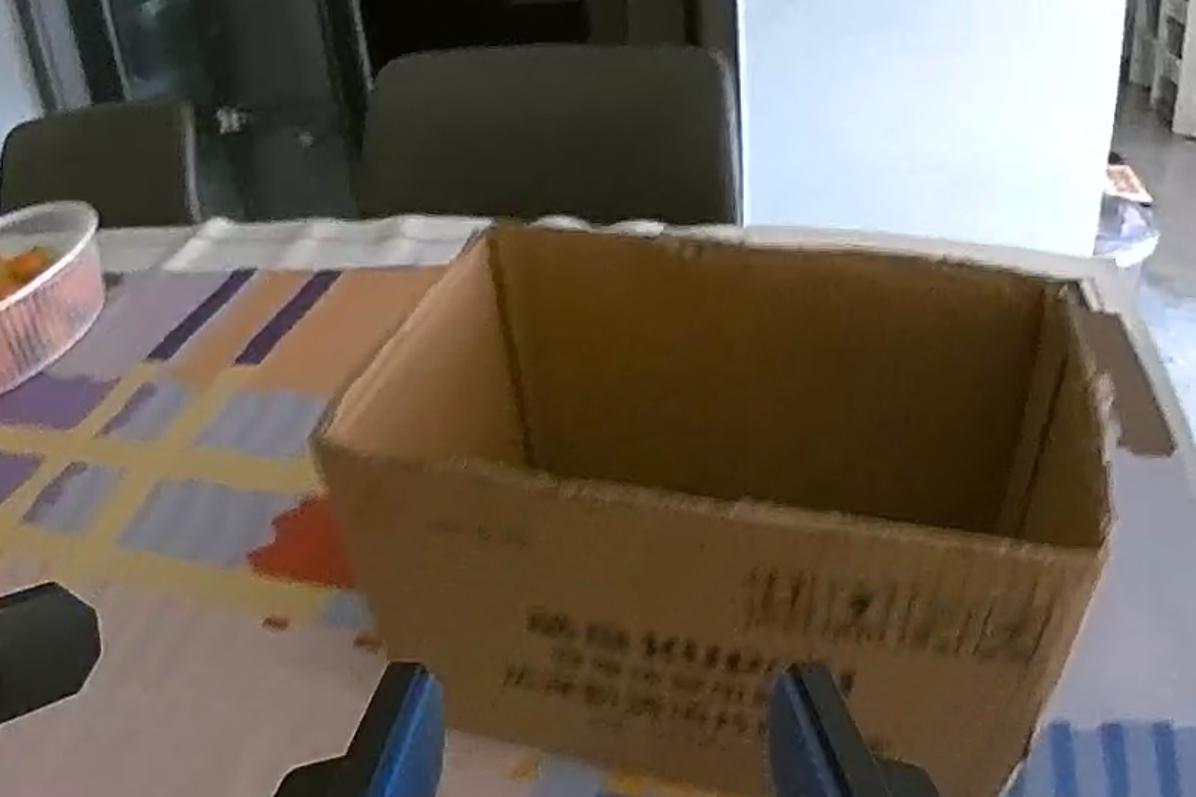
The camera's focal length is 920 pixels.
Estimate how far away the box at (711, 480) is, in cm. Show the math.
Actual size ≈ 20.2 cm
Opposite edges: (683, 783), (734, 242)
Apparent size = √((734 - 683)² + (783 - 242)²) = 543 px
Distance = focal length × actual size / apparent size = 920 × 20.2 / 543 = 34.2 cm
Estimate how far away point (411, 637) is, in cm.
31.4
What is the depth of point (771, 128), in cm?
137.2
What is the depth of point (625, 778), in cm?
33.1
